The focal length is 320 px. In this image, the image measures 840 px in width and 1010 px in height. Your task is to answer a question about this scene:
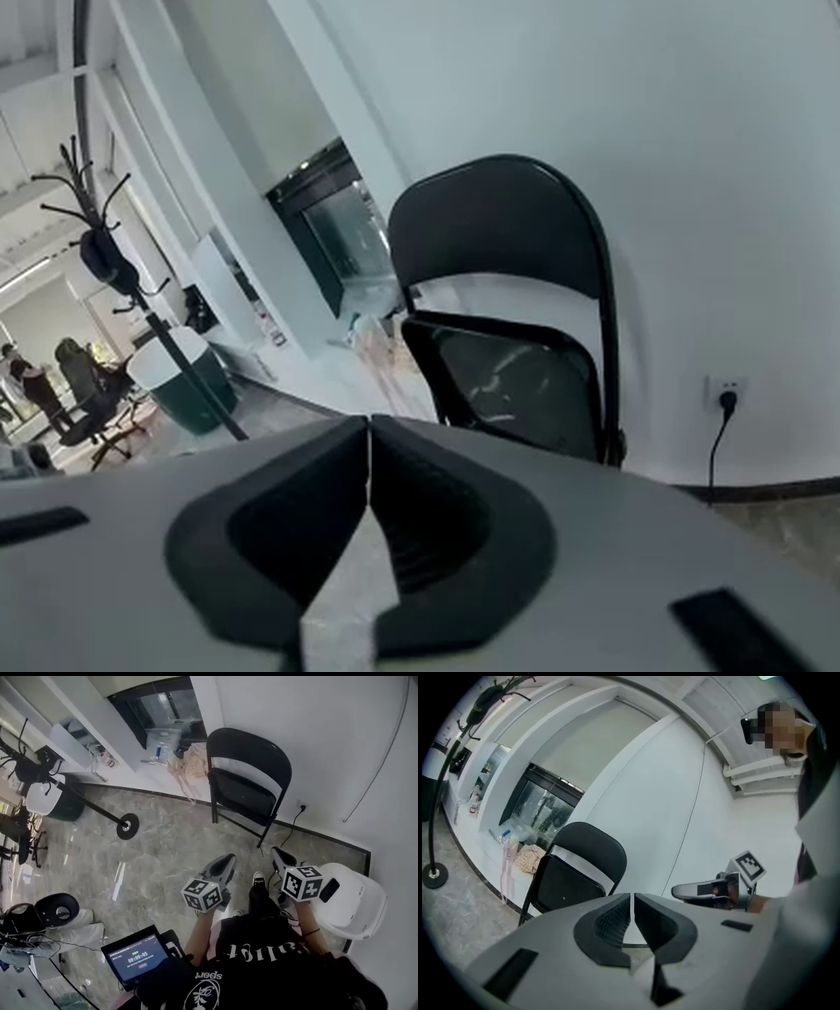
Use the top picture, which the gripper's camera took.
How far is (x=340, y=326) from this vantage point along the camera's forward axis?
1430 millimetres

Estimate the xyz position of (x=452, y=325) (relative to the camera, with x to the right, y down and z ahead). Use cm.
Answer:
(5.9, -1.8, 58.6)

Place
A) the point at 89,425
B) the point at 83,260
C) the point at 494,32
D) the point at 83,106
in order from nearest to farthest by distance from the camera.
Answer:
the point at 494,32 → the point at 83,260 → the point at 83,106 → the point at 89,425

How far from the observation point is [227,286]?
1.849m

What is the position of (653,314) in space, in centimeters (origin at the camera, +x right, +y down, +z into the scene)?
(40.6, -2.0, 51.6)

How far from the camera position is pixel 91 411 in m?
2.048

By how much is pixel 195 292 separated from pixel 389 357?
2970 mm

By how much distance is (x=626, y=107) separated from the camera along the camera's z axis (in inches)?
13.15

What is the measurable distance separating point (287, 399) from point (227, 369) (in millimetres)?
1040

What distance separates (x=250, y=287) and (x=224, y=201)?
3.401 feet

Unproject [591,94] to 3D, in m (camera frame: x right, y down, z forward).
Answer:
(0.252, -0.313, 0.342)

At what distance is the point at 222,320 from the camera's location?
195.5cm

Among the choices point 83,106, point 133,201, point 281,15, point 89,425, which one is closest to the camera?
point 281,15

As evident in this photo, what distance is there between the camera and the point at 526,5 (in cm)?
28.9

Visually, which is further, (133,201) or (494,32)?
(133,201)

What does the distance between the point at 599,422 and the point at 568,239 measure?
1.012 ft

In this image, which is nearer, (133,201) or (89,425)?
(89,425)

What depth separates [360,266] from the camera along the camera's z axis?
1371 millimetres

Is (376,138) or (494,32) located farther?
(376,138)

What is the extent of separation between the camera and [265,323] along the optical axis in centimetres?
154.5

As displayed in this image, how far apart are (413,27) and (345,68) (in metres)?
0.157

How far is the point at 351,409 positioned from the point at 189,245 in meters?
1.443

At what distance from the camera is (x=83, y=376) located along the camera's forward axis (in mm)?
2047
